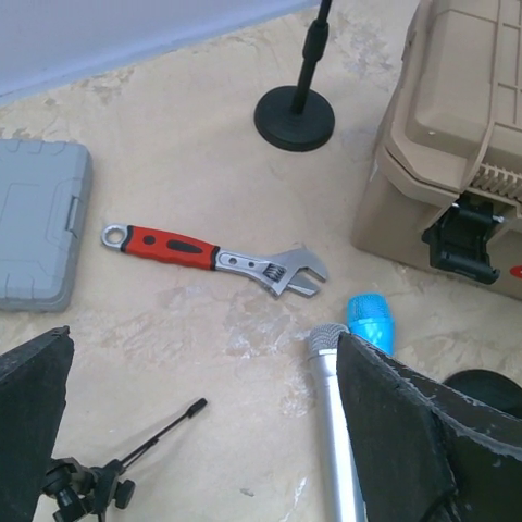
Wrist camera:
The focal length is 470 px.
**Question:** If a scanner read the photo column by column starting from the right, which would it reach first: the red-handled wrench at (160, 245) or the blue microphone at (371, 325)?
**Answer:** the blue microphone

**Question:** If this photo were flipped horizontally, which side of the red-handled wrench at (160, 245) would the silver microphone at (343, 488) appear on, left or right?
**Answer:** left

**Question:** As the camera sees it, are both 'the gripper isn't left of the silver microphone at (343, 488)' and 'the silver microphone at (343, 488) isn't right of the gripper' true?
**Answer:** no

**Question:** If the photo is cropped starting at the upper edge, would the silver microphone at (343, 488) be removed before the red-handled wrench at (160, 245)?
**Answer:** no

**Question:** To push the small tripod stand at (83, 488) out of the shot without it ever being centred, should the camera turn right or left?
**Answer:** right

